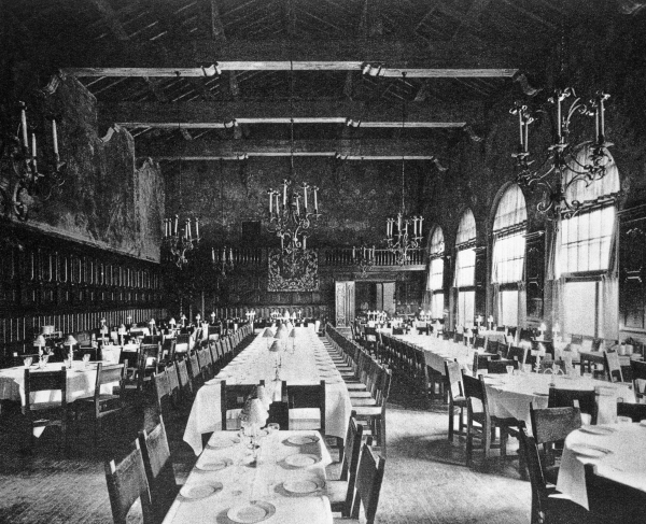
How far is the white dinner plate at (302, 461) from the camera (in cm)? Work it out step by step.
Edges: (284, 460), (319, 460)
Actual span ≈ 17.6 cm
Apparent span = 319 − 284 = 35 px
Focal length ≈ 540 px
Depth = focal length × actual span ÷ apparent span = 540 × 17.6 ÷ 35 = 271.5 cm
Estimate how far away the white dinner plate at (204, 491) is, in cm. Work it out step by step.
Edges: (180, 496), (222, 485)
Actual span ≈ 18.3 cm
Apparent span = √((222 − 180)² + (496 − 485)²) = 43 px
Depth = focal length × actual span ÷ apparent span = 540 × 18.3 ÷ 43 = 229.8 cm
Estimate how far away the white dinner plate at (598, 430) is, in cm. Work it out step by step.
Edges: (579, 428), (614, 432)
Actual span ≈ 21.5 cm
Apparent span = √((614 − 579)² + (432 − 428)²) = 35 px
Depth = focal length × actual span ÷ apparent span = 540 × 21.5 ÷ 35 = 331.7 cm
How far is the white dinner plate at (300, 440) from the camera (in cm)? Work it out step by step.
Edges: (286, 440), (318, 440)
Actual span ≈ 17.4 cm
Apparent span = 318 − 286 = 32 px
Depth = focal length × actual span ÷ apparent span = 540 × 17.4 ÷ 32 = 293.6 cm
